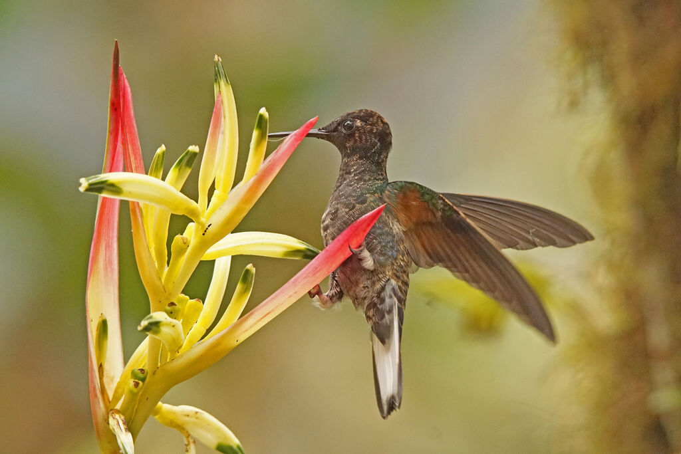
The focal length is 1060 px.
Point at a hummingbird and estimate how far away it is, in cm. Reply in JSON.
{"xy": [423, 242], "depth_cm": 35.8}
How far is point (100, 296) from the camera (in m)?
0.269
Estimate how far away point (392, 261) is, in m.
0.371
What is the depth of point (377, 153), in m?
0.373
